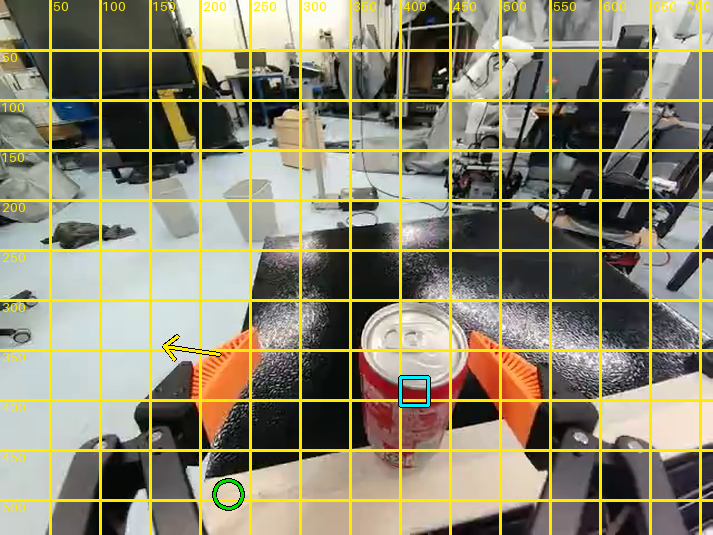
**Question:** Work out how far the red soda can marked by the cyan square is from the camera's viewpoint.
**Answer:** 12.6 centimetres

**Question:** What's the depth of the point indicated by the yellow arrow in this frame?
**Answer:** 128.4 centimetres

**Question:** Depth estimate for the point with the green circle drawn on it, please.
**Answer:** 17.8 centimetres

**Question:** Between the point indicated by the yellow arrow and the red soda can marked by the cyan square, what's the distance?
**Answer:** 156.0 centimetres

